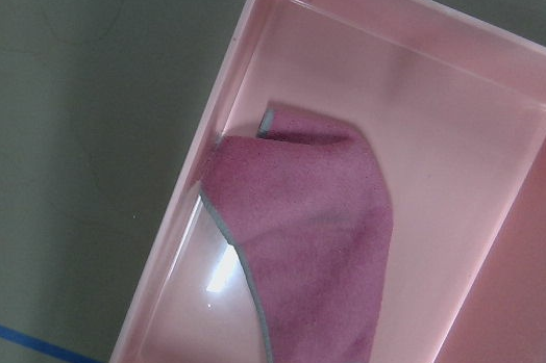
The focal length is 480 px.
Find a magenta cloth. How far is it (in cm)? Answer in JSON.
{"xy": [296, 197], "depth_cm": 33.4}
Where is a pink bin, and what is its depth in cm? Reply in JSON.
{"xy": [468, 110], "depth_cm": 34.9}
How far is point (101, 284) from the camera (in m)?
0.378
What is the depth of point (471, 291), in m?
0.368
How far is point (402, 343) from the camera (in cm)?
37.7
